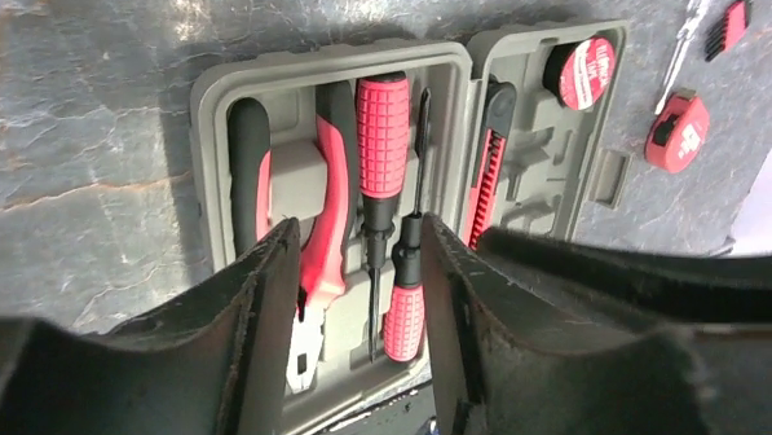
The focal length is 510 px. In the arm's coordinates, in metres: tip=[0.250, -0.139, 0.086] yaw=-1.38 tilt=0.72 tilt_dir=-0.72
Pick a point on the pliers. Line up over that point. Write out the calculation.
Pliers: pixel (250, 158)
Spot straight below the gripper: (273, 161)
Gap right in the picture ≈ -0.012 m
Gap up in the picture ≈ 0.007 m
Picture right, in the arm's axes = (cos(yaw), sin(yaw)) = (cos(-1.38), sin(-1.38)) = (0.190, -0.982)
Picture up, in the arm's axes = (-sin(yaw), cos(yaw)) = (0.982, 0.190)
Move = gap right * picture right + gap up * picture up = -0.012 * (0.190, -0.982) + 0.007 * (0.982, 0.190) = (0.005, 0.013) m
Goal = tip + move = (0.250, -0.139) + (0.005, 0.013) = (0.255, -0.126) m
Distance to move = sqrt(0.005^2 + 0.013^2) = 0.014 m
Lined up to begin with (within 0.02 m)? 0.014 < 0.02, so yes
